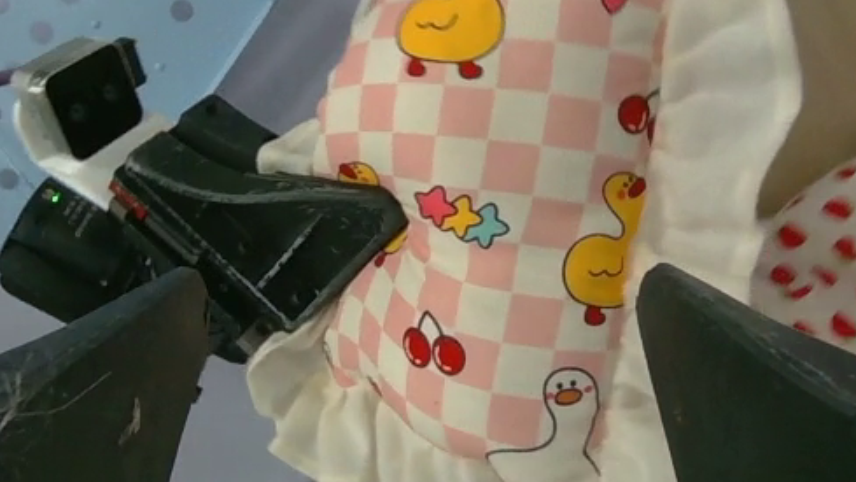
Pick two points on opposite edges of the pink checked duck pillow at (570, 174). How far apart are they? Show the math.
Real size ~ 15.7 cm
Edge pixels: (318, 118), (753, 216)
Apparent size = sqrt((753 - 318)**2 + (216 - 118)**2) = 446 px
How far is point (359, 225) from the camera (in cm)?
28.3
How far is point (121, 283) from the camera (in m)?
0.37
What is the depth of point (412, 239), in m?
0.27
